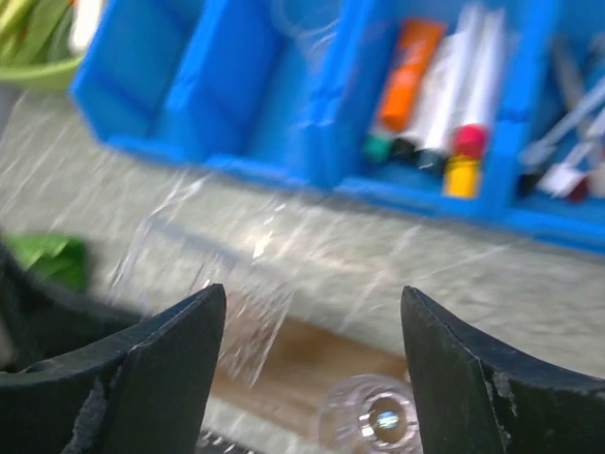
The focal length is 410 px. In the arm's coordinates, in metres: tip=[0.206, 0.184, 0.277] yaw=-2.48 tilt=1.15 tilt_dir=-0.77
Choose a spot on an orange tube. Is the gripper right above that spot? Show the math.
Orange tube: at (422, 35)
Spot straight below the gripper: (406, 330)
Gap right in the image ≈ 0.037 m
Gap up in the image ≈ 0.310 m
Image right, in the arm's axes = (cos(yaw), sin(yaw)) = (cos(-2.48), sin(-2.48)) = (-0.789, -0.614)
Image up, in the arm's axes = (-sin(yaw), cos(yaw)) = (0.614, -0.789)
Move = gap right × image right + gap up × image up = 0.037 × (-0.789, -0.614) + 0.310 × (0.614, -0.789) = (0.161, -0.267) m
Goal = tip + move = (0.206, 0.184) + (0.161, -0.267) = (0.367, -0.083) m
Distance to move = √(0.161² + (-0.267)²) = 0.312 m
Lined up (within 0.02 m)? 0.312 ≥ 0.02, so no
